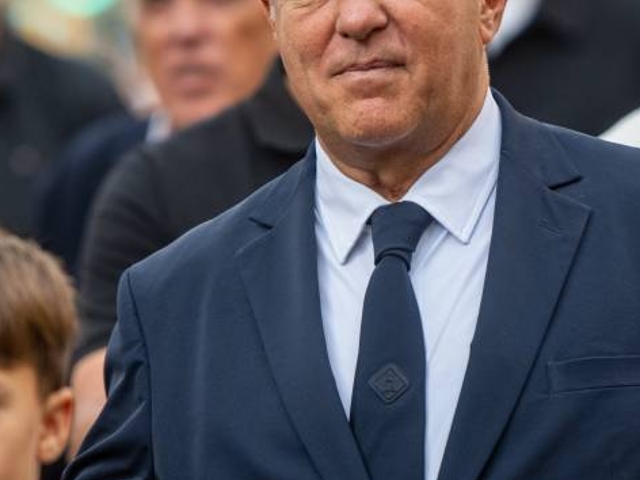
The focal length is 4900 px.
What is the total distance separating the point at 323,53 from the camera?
28.3 ft

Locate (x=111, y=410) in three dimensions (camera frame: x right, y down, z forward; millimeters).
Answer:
(-372, 304, 8779)

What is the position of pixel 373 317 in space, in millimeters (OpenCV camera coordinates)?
(91, 132, 8327)

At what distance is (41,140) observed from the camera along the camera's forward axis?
17516 mm

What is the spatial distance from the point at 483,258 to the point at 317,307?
1.09ft

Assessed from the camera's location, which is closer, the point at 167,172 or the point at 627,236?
the point at 627,236

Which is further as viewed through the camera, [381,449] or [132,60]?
[132,60]

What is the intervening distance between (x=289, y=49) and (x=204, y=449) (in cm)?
80

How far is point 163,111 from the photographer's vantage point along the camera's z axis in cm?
1632

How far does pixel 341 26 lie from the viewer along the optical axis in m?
8.53

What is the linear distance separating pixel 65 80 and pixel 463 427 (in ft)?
33.0

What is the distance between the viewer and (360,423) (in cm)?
825

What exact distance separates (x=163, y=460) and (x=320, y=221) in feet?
1.93

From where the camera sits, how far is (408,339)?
8.28 metres

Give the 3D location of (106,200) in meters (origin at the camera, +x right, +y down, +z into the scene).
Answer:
(-0.53, -0.10, 12.17)

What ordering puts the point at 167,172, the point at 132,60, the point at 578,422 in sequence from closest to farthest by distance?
the point at 578,422 < the point at 167,172 < the point at 132,60

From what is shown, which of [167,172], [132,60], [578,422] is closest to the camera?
[578,422]

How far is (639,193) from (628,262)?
23cm

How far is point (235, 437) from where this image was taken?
8.36m

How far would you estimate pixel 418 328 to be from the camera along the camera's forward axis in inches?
327

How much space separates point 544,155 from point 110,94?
944cm

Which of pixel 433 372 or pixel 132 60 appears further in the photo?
pixel 132 60

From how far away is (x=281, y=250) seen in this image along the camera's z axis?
8.65 m
